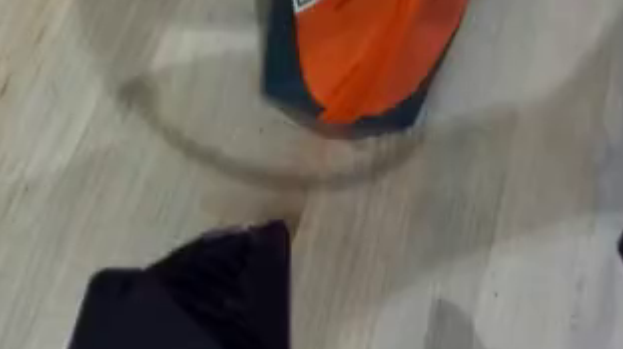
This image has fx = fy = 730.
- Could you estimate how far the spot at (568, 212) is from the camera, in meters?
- Approximately 0.365 m.
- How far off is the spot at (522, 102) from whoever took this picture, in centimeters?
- Approximately 38.2 cm.
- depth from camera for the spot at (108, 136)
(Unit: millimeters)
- Approximately 326 mm.
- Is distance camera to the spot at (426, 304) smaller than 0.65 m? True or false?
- True.
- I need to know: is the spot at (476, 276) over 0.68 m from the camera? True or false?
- False.
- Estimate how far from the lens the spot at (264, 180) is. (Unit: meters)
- Approximately 0.335 m.
